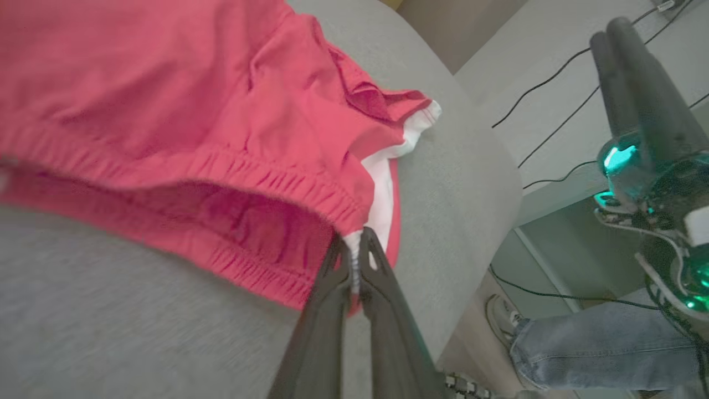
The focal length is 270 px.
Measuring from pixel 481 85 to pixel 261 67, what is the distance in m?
0.989

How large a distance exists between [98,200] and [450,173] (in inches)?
13.61

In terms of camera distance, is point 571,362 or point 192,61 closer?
point 192,61

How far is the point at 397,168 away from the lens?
0.292 metres

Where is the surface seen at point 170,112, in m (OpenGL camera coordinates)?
(-0.097, 0.052, -0.140)

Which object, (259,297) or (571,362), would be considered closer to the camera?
(259,297)

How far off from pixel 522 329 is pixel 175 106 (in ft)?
3.228

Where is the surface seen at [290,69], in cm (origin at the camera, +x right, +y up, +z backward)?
(-4.8, 10.8, -20.4)

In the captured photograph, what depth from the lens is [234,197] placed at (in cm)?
15.8

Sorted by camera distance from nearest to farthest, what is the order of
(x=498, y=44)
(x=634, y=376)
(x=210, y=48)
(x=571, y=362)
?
(x=210, y=48) → (x=634, y=376) → (x=571, y=362) → (x=498, y=44)

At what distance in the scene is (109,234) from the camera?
131 mm

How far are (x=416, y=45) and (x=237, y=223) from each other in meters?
0.534

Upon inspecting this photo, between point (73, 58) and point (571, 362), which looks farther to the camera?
point (571, 362)

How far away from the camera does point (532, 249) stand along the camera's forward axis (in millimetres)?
979

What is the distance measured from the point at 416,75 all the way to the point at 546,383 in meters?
0.885

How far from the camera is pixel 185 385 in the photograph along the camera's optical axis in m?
0.127

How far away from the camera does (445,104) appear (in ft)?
1.511

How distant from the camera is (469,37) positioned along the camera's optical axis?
80.7 centimetres

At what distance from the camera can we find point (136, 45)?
0.458ft

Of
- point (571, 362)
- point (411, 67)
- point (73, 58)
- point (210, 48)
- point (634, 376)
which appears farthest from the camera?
point (571, 362)

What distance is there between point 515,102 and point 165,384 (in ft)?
3.677

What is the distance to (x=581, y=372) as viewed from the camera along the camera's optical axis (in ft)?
2.148

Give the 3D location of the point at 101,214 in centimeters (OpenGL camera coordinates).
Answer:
(-12.6, -0.1, -13.0)
